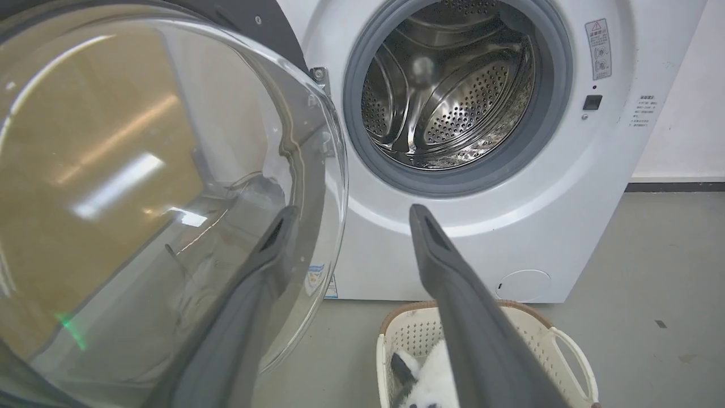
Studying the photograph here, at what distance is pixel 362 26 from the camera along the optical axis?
0.389 meters

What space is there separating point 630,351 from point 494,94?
2.230 feet

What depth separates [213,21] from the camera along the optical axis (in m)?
0.229

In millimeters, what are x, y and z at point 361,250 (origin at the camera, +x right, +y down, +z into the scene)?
(3, 113, 591)

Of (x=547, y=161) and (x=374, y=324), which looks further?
(x=374, y=324)

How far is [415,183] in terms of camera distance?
20.42 inches

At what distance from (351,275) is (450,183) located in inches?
11.96

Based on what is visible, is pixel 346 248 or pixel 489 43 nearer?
pixel 346 248

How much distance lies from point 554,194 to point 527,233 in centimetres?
9.0

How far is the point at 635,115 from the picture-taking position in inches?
15.53

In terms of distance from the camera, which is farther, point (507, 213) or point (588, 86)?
point (507, 213)

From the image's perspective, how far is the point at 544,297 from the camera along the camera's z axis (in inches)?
24.75

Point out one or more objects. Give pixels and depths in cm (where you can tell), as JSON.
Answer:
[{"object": "washing machine", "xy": [566, 215], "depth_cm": 50.2}, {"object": "door", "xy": [142, 170]}]

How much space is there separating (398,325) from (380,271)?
12.9cm

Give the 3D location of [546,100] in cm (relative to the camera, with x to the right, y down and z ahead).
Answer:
(29.0, -15.2, 42.2)

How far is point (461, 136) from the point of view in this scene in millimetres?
830

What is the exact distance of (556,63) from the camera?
38.5 centimetres

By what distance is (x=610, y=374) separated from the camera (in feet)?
1.721
